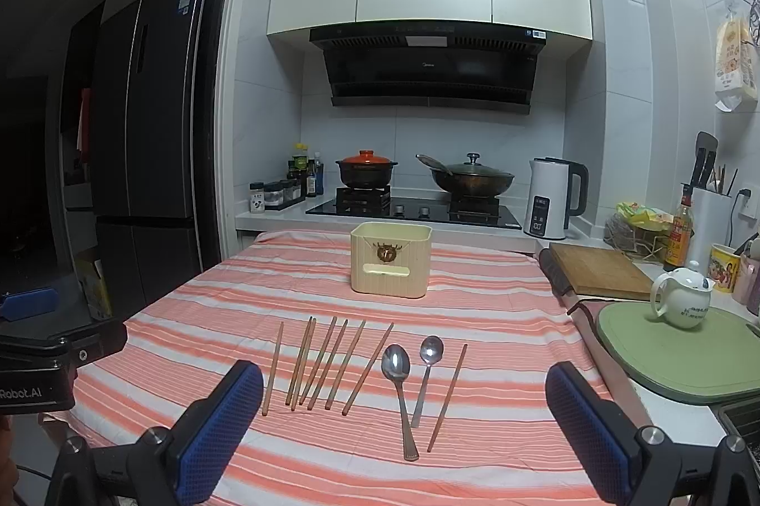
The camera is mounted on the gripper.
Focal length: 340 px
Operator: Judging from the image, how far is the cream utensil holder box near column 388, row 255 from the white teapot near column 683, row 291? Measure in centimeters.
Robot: 55.4 centimeters.
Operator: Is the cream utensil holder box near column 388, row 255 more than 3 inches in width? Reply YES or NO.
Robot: YES.
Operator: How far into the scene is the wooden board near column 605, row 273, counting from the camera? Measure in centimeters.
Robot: 65.4 centimeters.
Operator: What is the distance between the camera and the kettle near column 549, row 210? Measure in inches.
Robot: 37.4 inches.
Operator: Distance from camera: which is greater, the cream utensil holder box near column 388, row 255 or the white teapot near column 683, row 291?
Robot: The cream utensil holder box.
